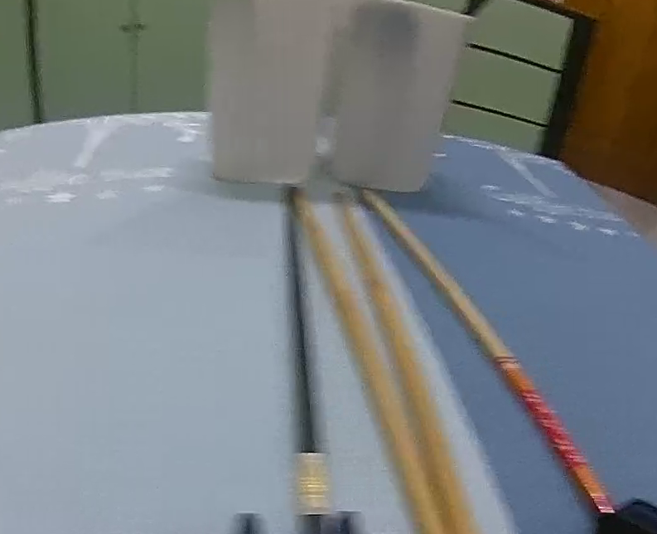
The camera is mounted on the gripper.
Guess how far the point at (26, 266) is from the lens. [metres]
Around 0.211 metres

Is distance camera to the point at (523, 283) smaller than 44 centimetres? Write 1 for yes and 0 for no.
1

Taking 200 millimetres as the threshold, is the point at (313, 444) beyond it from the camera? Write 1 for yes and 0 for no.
0

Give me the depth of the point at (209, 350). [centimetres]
Around 17.6 centimetres

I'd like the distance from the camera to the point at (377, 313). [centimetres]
Around 20.8 centimetres

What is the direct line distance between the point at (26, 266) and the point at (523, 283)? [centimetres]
Around 24.5 centimetres

